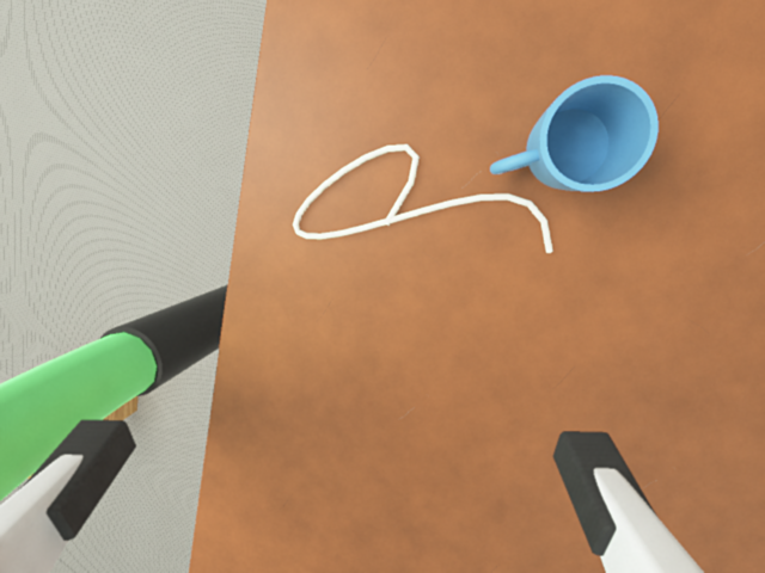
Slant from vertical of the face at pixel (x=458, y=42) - 90°
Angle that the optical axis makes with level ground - 74°
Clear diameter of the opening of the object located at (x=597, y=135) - 0.071 metres
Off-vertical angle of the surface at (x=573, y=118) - 90°
